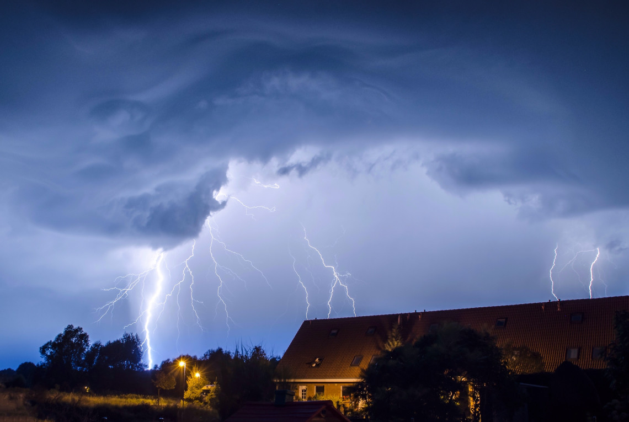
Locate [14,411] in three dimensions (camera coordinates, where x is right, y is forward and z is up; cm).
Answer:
(-1292, 2248, -864)

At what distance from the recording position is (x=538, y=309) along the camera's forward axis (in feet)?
121

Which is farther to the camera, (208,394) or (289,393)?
(208,394)

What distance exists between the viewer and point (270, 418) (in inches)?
623

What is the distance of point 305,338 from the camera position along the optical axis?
45.4m

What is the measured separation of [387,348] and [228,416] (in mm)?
9787

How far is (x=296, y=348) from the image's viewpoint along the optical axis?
145 feet

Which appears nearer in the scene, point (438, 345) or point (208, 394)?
point (438, 345)

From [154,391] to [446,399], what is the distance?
2322 inches

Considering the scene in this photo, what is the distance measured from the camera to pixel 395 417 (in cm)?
2341

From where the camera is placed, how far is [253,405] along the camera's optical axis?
17.1 m

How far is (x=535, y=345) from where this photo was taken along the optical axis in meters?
33.7

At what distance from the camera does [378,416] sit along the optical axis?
79.0 feet

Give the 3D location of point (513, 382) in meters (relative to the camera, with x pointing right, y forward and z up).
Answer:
(9.20, 24.11, -7.89)

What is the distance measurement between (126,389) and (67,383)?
2013 centimetres

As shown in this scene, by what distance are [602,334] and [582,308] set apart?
10.0 ft

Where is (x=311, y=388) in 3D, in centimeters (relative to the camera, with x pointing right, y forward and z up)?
(-23, 3894, -1323)

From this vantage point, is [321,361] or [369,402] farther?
[321,361]

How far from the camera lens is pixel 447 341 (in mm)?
24969

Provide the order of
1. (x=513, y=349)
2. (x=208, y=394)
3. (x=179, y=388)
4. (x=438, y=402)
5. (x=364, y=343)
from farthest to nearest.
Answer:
(x=179, y=388) → (x=364, y=343) → (x=208, y=394) → (x=513, y=349) → (x=438, y=402)

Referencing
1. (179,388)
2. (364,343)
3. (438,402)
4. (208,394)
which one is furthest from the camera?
(179,388)

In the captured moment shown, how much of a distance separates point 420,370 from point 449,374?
1282 millimetres

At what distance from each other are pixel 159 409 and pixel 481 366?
715 inches
